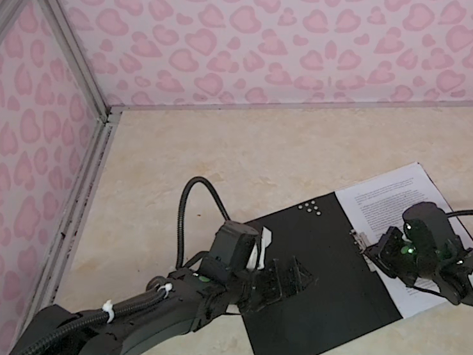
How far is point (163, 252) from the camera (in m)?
0.99
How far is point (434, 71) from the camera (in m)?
1.20
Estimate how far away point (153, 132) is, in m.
1.19
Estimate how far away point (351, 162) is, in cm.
112.3
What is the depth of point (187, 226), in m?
0.72
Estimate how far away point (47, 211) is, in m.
1.04
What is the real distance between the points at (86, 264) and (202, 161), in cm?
32.9
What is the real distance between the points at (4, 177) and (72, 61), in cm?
34.2
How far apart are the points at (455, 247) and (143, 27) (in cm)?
82.0
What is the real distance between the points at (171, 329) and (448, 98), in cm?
93.9
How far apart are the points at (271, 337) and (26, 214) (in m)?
0.55
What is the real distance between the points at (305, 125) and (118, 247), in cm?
51.1
